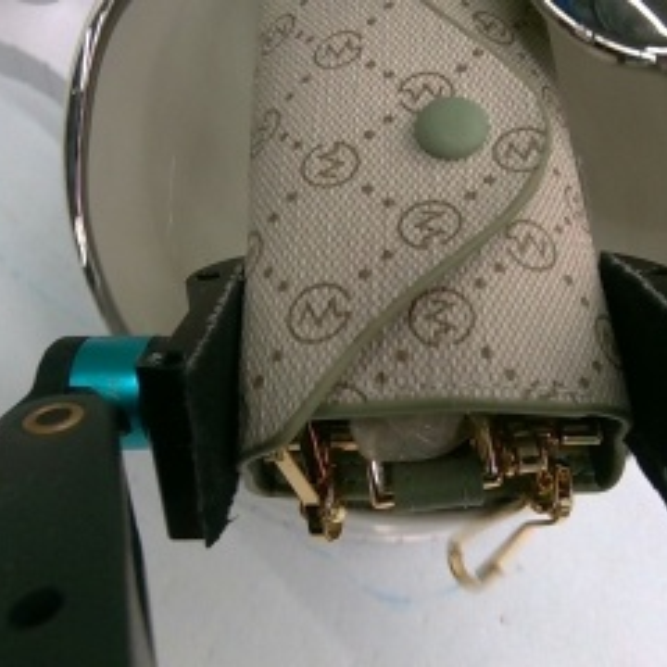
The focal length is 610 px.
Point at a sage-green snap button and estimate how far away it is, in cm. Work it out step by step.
Location: (451, 126)
Opposite edges: (415, 129), (487, 129)
Span in pixels = 487 - 415 = 72 px
Actual span ≈ 1.1 cm
Depth = focal length · actual span / span in pixels = 610 · 1.1 / 72 = 9.3 cm
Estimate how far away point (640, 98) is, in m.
0.11
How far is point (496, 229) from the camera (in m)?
0.09
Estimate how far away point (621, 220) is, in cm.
12.5
